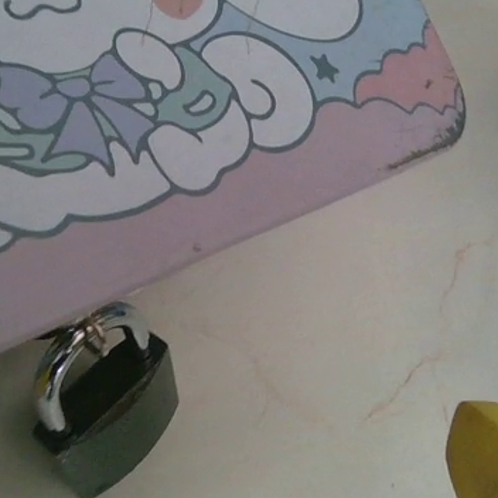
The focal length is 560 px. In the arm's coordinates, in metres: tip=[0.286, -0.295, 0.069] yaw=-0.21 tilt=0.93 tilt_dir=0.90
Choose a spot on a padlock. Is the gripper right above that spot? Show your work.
Padlock: at (111, 410)
Going straight down, the gripper lands at: (127, 432)
Error right in the image ≈ -0.005 m
Error up in the image ≈ 0.004 m
Image right, in the arm's axes = (cos(yaw), sin(yaw)) = (cos(-0.21), sin(-0.21)) = (0.978, -0.208)
Image up, in the arm's axes = (-sin(yaw), cos(yaw)) = (0.208, 0.978)
Move = error right · image right + error up · image up = -0.005 · (0.978, -0.208) + 0.004 · (0.208, 0.978) = (-0.004, 0.005) m
New position = tip + move = (0.286, -0.295) + (-0.004, 0.005) = (0.282, -0.290) m
Length of the move = √((-0.004)² + 0.005²) = 0.006 m
Lined up (within 0.02 m)? 0.006 < 0.02, so yes
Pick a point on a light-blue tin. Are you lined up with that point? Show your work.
Light-blue tin: at (103, 99)
Going straight down, the gripper lands at: (127, 432)
Error right in the image ≈ -0.031 m
Error up in the image ≈ 0.043 m
Image right, in the arm's axes = (cos(yaw), sin(yaw)) = (cos(-0.21), sin(-0.21)) = (0.978, -0.208)
Image up, in the arm's axes = (-sin(yaw), cos(yaw)) = (0.208, 0.978)
Move = error right · image right + error up · image up = -0.031 · (0.978, -0.208) + 0.043 · (0.208, 0.978) = (-0.021, 0.049) m
New position = tip + move = (0.286, -0.295) + (-0.021, 0.049) = (0.265, -0.246) m
Length of the move = √((-0.021)² + 0.049²) = 0.053 m
Lined up (within 0.02 m)? 0.053 ≥ 0.02, so no
